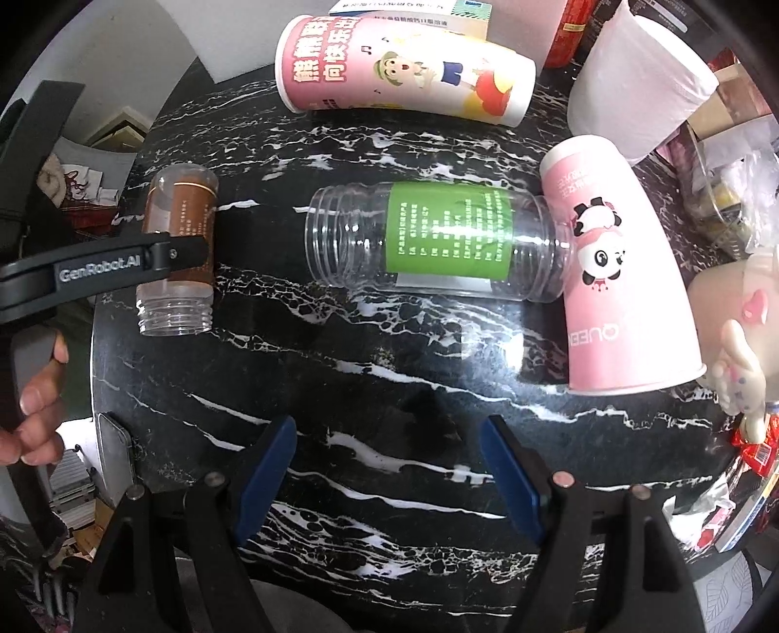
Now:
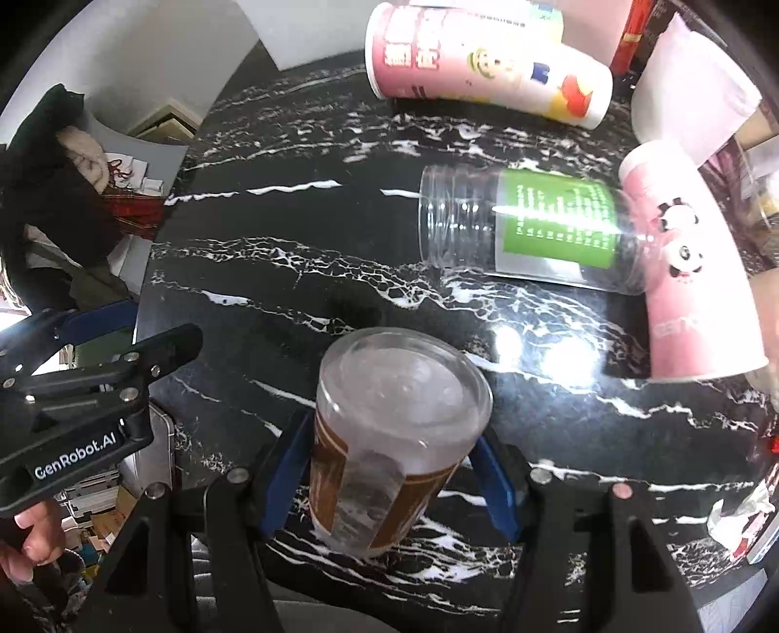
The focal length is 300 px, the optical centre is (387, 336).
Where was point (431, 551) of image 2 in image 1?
[363, 549]
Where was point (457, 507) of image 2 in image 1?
[379, 509]
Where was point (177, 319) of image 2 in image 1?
[126, 338]
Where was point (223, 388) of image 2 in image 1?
[168, 402]
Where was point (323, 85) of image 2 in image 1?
[251, 99]
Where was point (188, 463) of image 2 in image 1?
[146, 472]
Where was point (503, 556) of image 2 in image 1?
[433, 555]
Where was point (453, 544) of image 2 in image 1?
[382, 543]
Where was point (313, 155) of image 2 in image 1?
[236, 174]
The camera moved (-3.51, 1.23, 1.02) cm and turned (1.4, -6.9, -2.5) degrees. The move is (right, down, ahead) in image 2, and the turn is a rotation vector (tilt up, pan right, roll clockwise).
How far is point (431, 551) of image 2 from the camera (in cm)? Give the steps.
Match in image 1: (363, 549)
Lens distortion: too large to triangulate
Depth by eye ≈ 17.2 cm
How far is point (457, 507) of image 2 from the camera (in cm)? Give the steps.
Match in image 1: (379, 509)
Lens distortion: too large to triangulate
Depth by eye ≈ 17.0 cm
